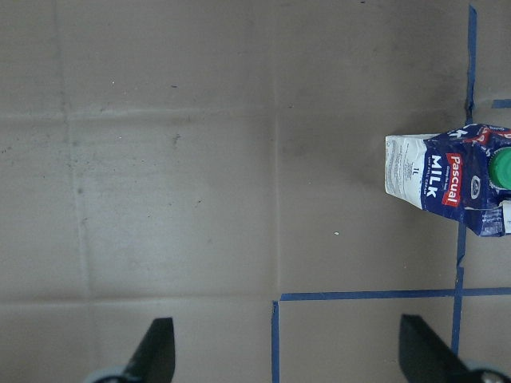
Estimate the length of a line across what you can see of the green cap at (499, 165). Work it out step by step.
Real size: about 2.7 cm
Opposite edges: (499, 149), (499, 187)
Size in pixels = 187 - 149 = 38 px
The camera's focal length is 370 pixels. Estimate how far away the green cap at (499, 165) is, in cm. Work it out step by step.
Depth = focal length * real size / size in pixels = 370 * 2.7 / 38 = 26.3 cm
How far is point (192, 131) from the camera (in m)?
0.447
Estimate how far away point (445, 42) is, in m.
0.428
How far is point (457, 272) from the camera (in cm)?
47.3
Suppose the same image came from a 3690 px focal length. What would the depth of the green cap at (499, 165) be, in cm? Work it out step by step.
Depth = focal length * real size / size in pixels = 3690 * 2.7 / 38 = 262.2 cm
